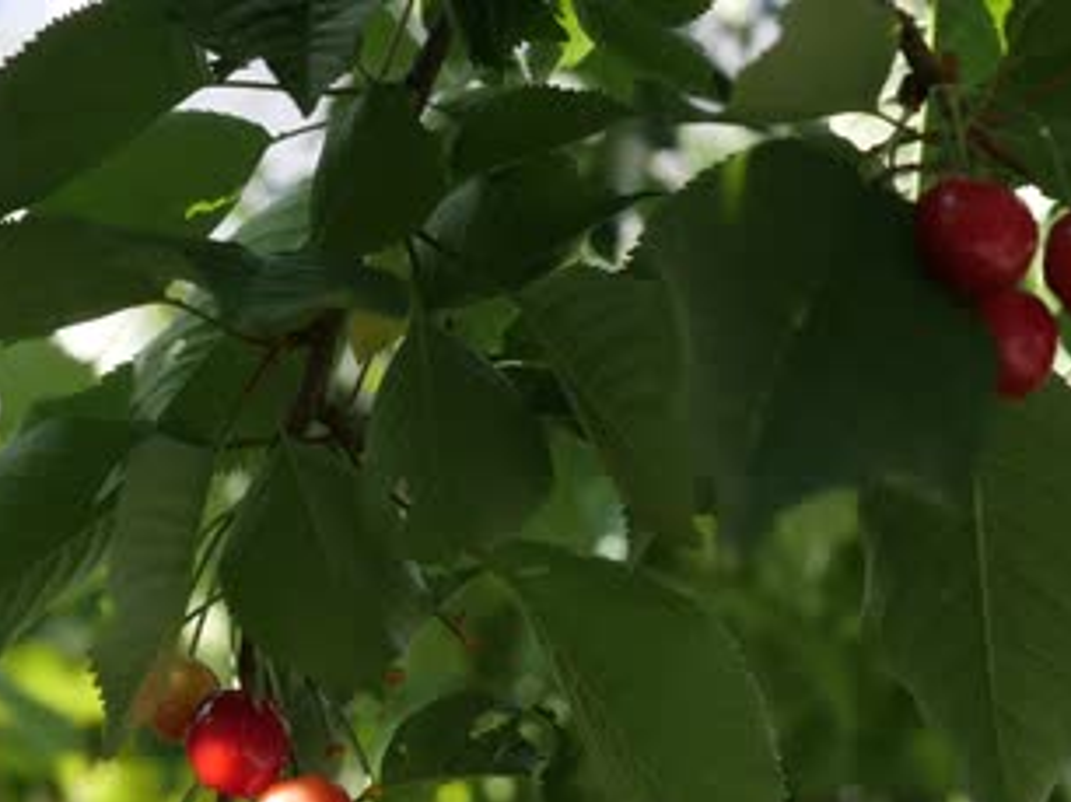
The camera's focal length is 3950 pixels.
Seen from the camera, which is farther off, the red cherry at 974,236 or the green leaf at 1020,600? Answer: green leaf
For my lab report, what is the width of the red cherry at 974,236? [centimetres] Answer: 2.0
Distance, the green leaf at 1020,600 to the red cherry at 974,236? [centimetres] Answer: 11.5
